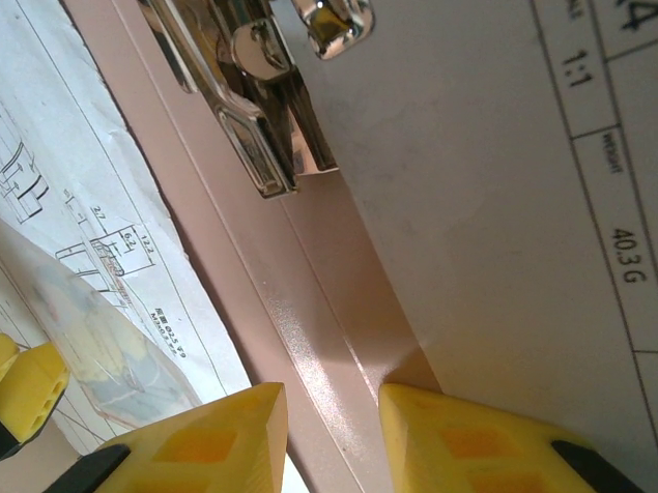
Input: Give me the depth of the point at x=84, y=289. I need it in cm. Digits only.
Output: 18.0
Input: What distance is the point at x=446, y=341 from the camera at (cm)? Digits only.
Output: 7.1
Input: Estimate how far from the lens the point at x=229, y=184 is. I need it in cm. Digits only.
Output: 8.9
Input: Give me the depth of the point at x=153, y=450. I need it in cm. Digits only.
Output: 6.3
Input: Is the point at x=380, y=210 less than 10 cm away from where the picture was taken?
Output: yes
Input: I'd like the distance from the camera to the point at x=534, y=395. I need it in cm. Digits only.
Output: 6.5
